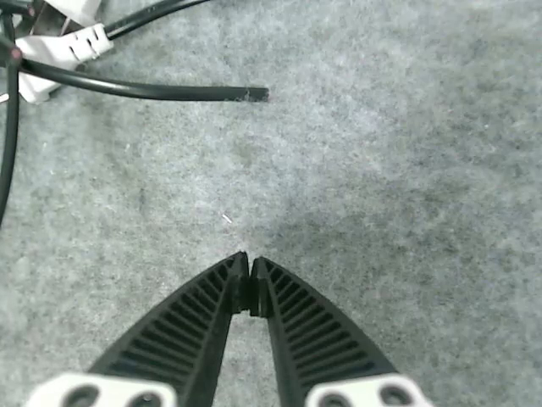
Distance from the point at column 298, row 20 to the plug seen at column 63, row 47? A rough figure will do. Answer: 10 centimeters
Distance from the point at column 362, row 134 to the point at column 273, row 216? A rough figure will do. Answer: 5 centimeters
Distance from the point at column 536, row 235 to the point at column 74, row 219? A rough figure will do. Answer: 18 centimeters
